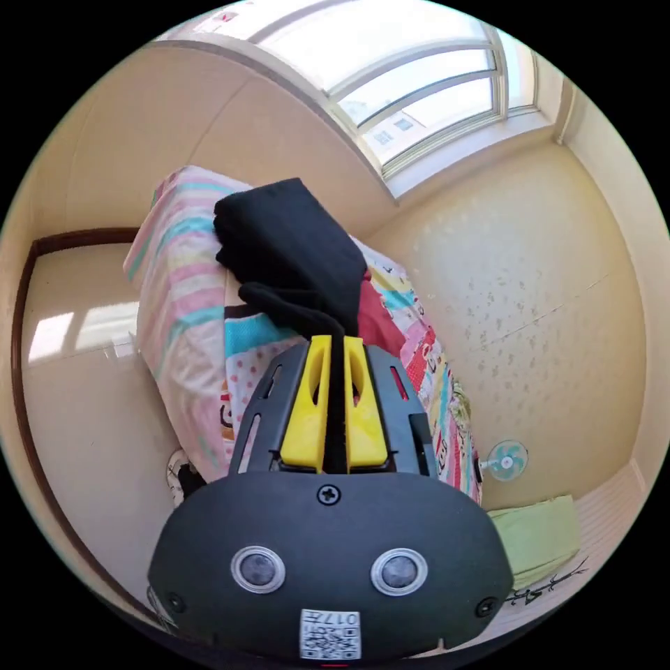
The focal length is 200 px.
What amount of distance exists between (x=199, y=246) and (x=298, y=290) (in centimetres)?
18.0

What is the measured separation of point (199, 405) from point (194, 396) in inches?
0.51

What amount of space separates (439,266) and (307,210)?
1.513 m

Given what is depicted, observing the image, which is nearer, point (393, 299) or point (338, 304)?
point (338, 304)

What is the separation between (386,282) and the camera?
3.056ft

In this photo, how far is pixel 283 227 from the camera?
0.285 m

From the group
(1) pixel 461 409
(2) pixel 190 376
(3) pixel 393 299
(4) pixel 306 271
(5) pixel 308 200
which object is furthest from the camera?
(1) pixel 461 409

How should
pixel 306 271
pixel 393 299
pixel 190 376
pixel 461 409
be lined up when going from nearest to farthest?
pixel 190 376 → pixel 306 271 → pixel 393 299 → pixel 461 409

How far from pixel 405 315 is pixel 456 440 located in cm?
88.0

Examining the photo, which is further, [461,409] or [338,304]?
[461,409]

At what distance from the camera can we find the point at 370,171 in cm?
93.0

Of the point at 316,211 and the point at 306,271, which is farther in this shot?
the point at 316,211

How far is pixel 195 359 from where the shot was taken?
212 millimetres

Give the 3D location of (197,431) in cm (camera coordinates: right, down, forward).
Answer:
(-18.2, 11.8, 20.4)

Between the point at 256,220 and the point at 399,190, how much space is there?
1.571m

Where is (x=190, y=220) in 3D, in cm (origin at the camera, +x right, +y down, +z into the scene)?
(-24.5, -20.1, 23.6)

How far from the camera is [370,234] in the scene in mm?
1714

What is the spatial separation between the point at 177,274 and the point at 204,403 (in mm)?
186

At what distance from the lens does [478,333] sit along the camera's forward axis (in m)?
1.428

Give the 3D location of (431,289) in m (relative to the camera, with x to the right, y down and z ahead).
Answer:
(0.827, -0.449, 1.573)

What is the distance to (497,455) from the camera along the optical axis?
123.5 cm

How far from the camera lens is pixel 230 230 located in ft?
0.767

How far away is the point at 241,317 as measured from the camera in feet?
0.864
